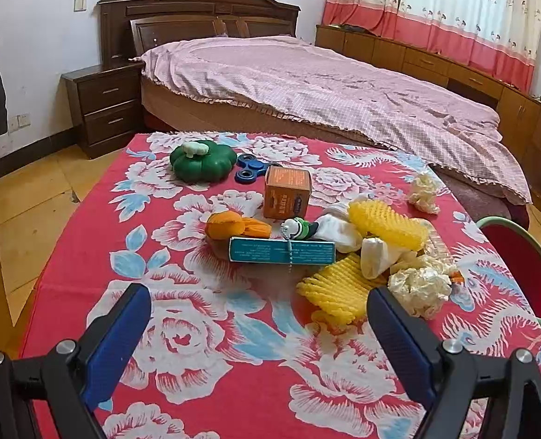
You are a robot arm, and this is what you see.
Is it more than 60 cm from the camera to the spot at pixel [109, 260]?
No

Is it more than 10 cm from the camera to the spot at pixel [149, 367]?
Yes

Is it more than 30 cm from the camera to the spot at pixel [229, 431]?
No

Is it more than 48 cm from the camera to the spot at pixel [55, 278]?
No

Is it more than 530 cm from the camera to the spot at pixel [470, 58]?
No

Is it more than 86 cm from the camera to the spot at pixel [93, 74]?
Yes

